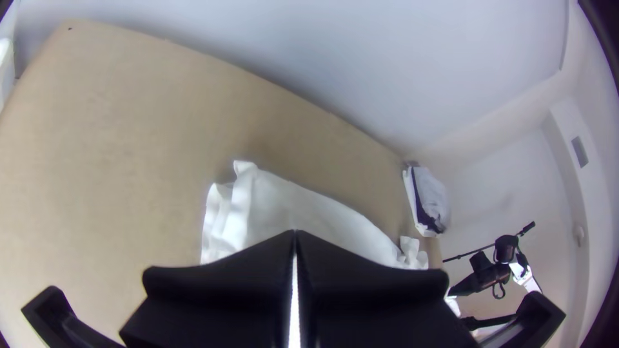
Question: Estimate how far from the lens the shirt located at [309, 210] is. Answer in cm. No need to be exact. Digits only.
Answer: 29

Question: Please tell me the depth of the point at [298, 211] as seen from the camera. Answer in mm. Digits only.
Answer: 272

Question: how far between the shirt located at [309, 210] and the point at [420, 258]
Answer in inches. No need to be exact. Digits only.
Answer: 15

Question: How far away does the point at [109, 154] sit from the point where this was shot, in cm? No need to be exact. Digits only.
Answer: 15

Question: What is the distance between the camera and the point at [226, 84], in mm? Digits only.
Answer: 287

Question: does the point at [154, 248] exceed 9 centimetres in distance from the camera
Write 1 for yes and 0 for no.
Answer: 1

